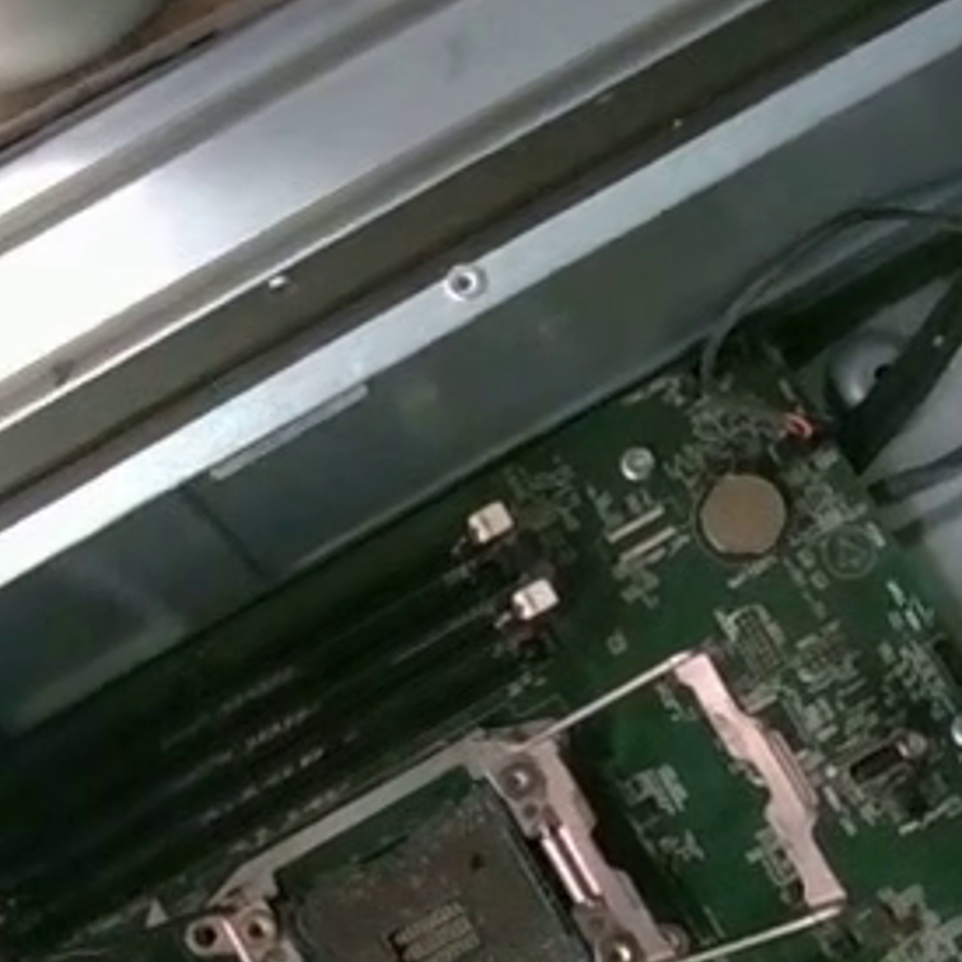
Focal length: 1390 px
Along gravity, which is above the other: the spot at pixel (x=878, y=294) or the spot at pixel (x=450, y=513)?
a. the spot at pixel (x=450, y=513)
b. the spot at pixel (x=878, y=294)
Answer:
a
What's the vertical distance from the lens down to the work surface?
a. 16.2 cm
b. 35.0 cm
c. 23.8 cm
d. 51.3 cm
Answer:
b
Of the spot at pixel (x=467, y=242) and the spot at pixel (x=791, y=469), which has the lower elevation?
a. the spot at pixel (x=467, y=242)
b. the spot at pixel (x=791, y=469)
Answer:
b
